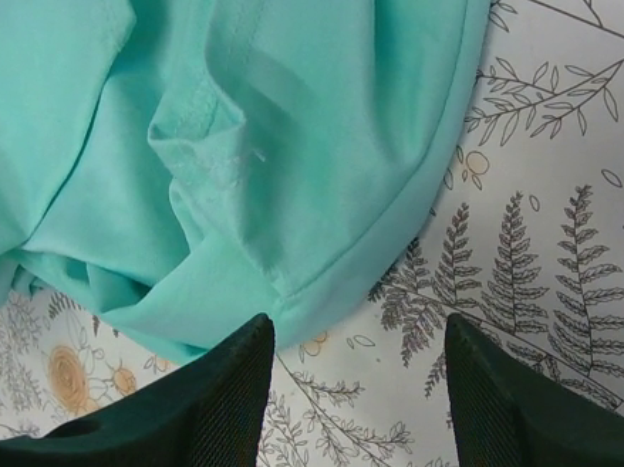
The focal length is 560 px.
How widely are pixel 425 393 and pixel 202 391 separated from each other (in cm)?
12.0

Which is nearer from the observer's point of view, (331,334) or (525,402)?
(525,402)

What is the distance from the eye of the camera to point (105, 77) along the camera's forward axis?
0.783ft

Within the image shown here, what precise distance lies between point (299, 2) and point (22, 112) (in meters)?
0.15

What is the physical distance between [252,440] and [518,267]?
98 mm

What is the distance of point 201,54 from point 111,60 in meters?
0.08

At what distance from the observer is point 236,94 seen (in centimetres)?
17.4

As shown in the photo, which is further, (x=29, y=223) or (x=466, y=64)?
(x=29, y=223)

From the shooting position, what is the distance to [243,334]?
12.6 cm

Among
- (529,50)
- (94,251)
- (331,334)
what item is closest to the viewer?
(529,50)

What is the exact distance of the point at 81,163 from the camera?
24.5 cm

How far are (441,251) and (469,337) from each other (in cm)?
6.9

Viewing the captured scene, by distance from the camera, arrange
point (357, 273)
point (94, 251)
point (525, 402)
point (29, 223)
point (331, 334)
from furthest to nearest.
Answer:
1. point (29, 223)
2. point (94, 251)
3. point (331, 334)
4. point (357, 273)
5. point (525, 402)

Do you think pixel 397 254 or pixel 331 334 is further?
pixel 331 334

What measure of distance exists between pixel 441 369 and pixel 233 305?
0.07 meters

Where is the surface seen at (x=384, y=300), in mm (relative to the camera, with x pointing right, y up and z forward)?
(26, -24, 200)

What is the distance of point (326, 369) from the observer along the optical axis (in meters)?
0.22

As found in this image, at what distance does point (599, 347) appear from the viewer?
0.511 ft

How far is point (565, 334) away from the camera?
0.530ft

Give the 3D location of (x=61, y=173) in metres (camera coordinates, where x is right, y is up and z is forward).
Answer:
(-0.108, 0.026, 0.252)

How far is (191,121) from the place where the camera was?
0.583ft

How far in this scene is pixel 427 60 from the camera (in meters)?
0.17

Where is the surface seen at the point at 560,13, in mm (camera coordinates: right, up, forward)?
(71, 63, 155)
